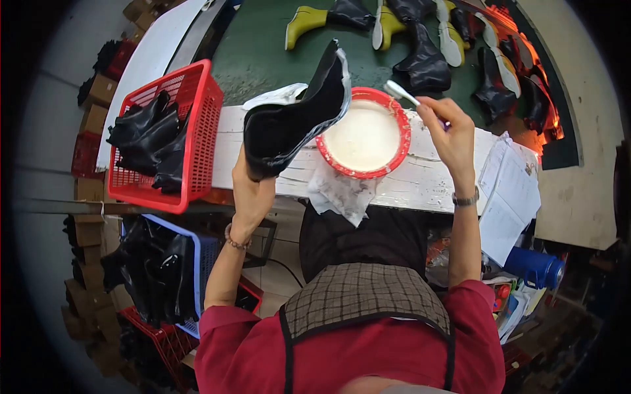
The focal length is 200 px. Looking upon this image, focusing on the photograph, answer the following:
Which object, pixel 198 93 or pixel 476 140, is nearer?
pixel 198 93

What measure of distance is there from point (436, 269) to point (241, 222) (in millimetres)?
666

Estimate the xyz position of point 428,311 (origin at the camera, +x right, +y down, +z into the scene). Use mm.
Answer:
(131, 146, 189)

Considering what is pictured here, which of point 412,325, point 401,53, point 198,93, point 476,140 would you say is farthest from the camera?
point 401,53

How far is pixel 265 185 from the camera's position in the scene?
279 millimetres

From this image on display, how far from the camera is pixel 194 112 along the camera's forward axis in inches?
13.61

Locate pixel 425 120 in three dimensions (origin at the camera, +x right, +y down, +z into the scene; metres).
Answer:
(0.157, -0.108, 0.262)

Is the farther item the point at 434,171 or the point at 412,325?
the point at 434,171

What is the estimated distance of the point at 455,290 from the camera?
0.854 ft

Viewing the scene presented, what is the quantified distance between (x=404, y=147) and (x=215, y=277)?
43.7 cm

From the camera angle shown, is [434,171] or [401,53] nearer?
[434,171]

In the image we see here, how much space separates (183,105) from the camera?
0.513 m

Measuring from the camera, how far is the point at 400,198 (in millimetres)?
444

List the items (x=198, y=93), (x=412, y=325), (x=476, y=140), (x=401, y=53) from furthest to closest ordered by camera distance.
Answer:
(x=401, y=53) > (x=476, y=140) > (x=198, y=93) > (x=412, y=325)

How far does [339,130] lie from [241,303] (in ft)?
3.980

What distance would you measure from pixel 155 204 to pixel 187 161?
14.0cm

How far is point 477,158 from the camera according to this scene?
16.58 inches

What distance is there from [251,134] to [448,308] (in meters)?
0.362

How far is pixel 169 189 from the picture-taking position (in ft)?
1.376

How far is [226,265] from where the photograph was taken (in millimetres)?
298

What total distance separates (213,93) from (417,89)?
52.9cm

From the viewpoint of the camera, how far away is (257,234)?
1219 mm

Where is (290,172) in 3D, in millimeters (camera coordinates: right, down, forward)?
(-72, -45, 470)
